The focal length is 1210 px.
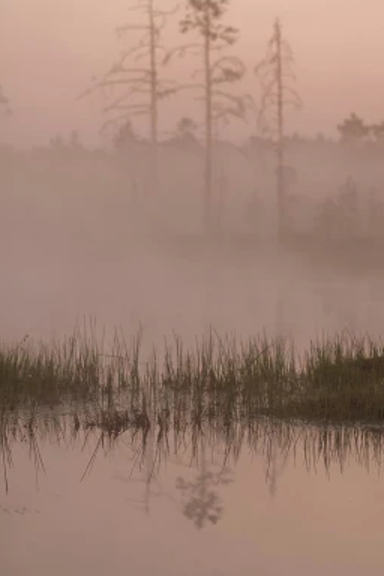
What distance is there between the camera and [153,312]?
1449 inches

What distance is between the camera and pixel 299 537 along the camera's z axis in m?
10.8

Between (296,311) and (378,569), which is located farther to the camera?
(296,311)

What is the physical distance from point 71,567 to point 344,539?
95.5 inches

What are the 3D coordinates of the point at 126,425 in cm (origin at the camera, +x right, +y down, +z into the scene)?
(-85, 178, 1600)

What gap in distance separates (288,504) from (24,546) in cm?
278

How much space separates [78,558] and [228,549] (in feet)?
4.17

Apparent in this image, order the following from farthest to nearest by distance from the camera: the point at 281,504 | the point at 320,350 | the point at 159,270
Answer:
1. the point at 159,270
2. the point at 320,350
3. the point at 281,504

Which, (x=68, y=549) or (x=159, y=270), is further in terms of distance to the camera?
(x=159, y=270)

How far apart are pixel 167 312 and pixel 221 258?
26.7 metres

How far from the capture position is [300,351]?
25416 millimetres

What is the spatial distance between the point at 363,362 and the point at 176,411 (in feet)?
11.6

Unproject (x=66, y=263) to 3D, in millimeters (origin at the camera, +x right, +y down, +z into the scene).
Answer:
(-6521, -1283, 63071)

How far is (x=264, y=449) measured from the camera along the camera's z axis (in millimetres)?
14540

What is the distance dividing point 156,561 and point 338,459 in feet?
14.5

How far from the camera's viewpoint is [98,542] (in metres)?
10.6

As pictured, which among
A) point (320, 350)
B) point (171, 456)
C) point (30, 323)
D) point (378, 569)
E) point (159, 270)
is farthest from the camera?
point (159, 270)

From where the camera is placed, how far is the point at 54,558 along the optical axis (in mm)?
10086

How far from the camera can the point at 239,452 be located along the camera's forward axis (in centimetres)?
1436

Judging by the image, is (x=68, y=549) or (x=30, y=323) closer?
(x=68, y=549)

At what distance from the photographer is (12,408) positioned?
16648 mm

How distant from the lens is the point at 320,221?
2796 inches

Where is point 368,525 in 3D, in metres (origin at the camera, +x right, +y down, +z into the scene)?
(1.58, 2.12, 11.15)
